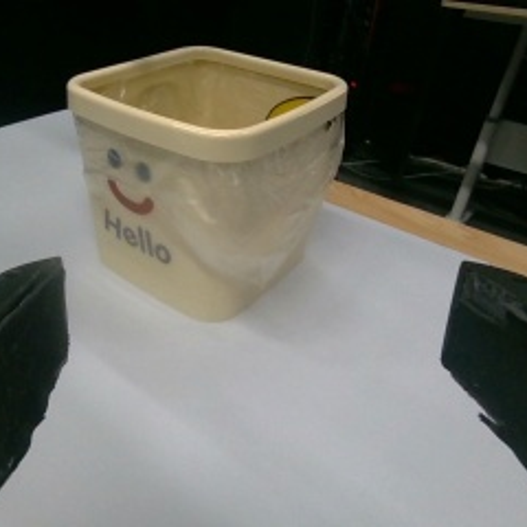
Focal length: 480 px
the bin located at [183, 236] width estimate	7.4 in
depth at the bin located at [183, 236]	12.3 in
